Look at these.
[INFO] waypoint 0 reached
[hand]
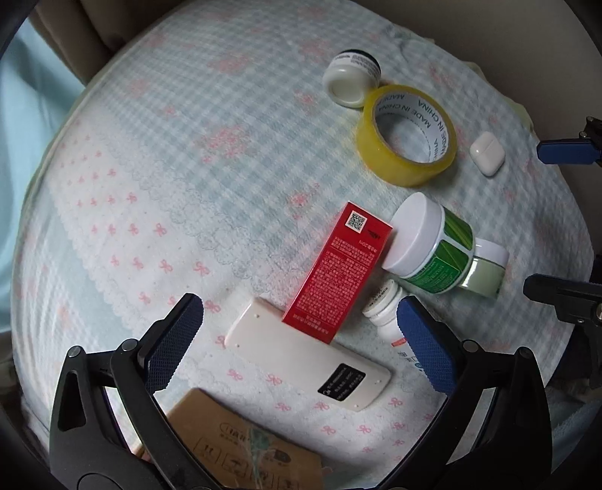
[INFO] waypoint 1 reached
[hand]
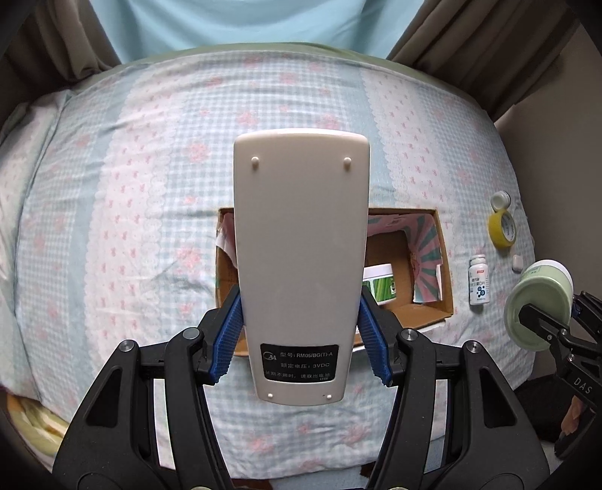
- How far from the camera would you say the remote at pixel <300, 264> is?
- About 0.096 m
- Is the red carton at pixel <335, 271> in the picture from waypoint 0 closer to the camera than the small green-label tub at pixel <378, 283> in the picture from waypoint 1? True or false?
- True
